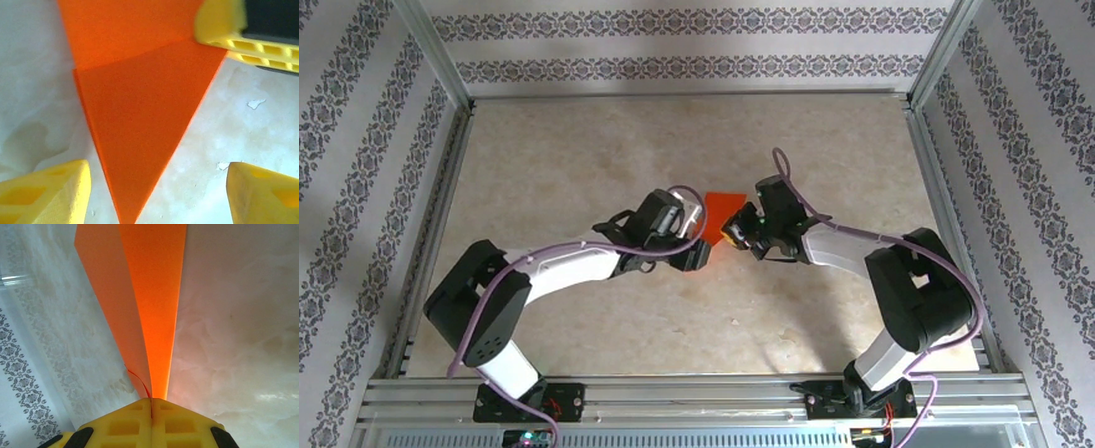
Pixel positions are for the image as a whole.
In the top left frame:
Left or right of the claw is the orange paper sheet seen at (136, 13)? Pretty sure it's left.
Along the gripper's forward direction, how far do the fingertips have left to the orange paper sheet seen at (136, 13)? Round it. 7 cm in the pointing direction.
